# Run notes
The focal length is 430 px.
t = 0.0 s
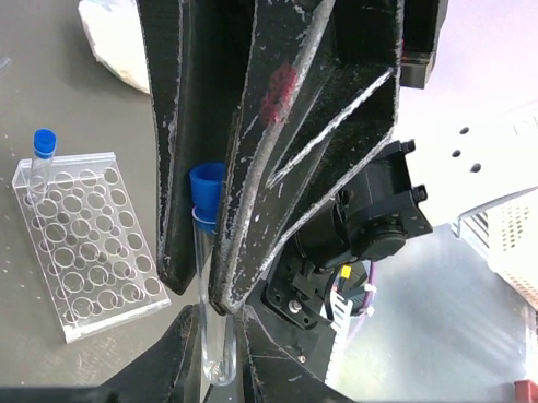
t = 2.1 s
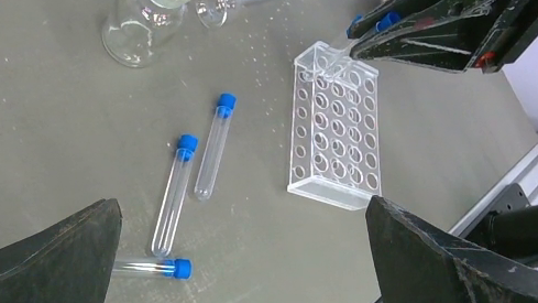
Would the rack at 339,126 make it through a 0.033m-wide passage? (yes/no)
no
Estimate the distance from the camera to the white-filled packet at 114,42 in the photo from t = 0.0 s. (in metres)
0.385
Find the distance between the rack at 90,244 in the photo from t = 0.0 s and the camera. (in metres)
0.343
